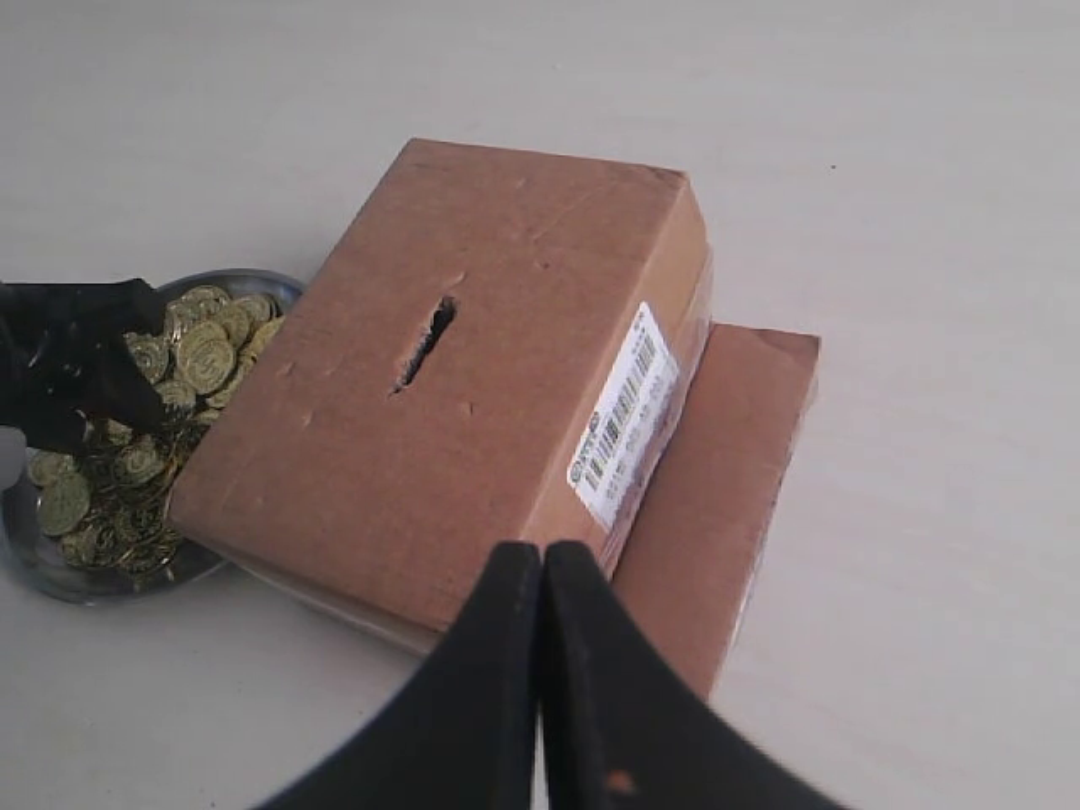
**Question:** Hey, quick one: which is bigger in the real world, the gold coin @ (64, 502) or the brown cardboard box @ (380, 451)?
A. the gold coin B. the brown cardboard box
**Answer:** B.

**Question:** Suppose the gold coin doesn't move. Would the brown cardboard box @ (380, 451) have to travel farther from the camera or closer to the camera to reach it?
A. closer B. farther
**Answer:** B.

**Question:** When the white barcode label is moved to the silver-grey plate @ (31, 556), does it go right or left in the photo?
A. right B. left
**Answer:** B.

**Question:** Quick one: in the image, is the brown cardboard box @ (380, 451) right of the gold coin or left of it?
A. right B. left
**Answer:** A.

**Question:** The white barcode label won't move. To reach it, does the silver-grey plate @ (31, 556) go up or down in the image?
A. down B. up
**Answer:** B.

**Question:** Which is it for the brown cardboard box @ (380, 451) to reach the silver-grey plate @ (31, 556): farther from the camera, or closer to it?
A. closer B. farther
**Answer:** B.

